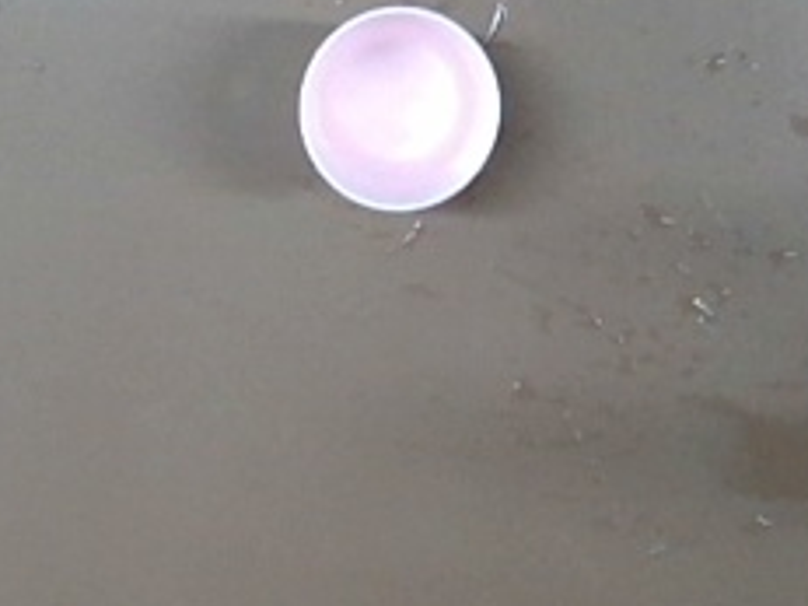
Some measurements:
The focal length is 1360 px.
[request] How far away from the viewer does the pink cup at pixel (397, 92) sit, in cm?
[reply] 54.1 centimetres
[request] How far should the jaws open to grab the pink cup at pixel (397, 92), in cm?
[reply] 7.8 centimetres
